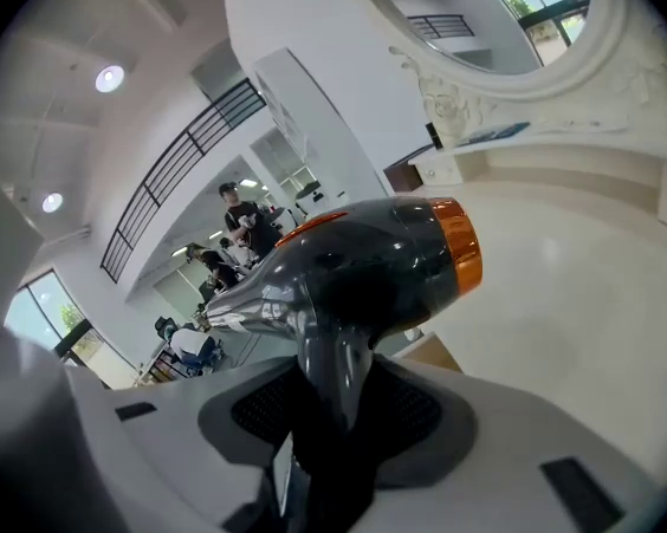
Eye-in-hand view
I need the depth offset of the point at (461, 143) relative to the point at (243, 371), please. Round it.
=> Something like 22 cm.
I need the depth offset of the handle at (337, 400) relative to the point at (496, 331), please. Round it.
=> Something like -4 cm.
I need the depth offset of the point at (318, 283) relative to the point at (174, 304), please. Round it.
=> Something like -356 cm.
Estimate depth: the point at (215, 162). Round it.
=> 278 cm, roughly.
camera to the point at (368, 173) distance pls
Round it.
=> The camera is 110 cm from the point at (368, 173).
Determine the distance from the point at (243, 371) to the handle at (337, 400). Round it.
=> They're about 5 cm apart.
